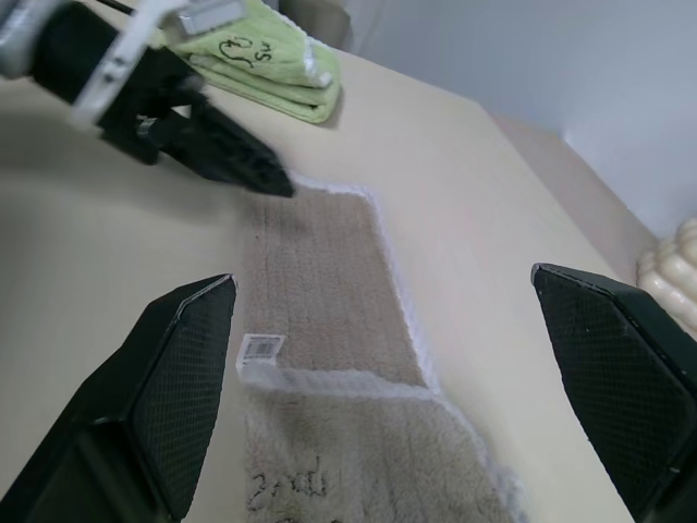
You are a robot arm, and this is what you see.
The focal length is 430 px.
<question>Tell me the distance from the camera to the surface at 54,86. Roughly is fine.</question>
<answer>about 0.21 meters</answer>
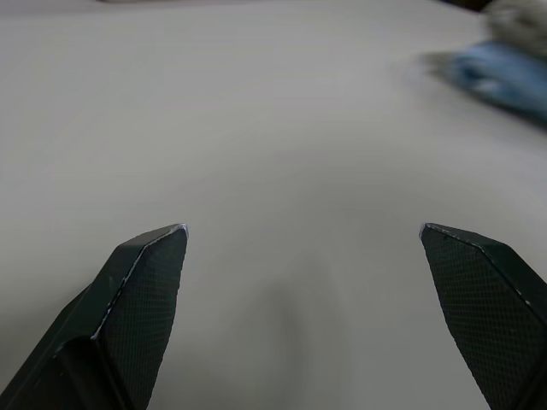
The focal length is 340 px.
<question>Tell me the distance from the camera to the surface at 241,345. Roughly is fine.</question>
<answer>about 0.11 meters</answer>
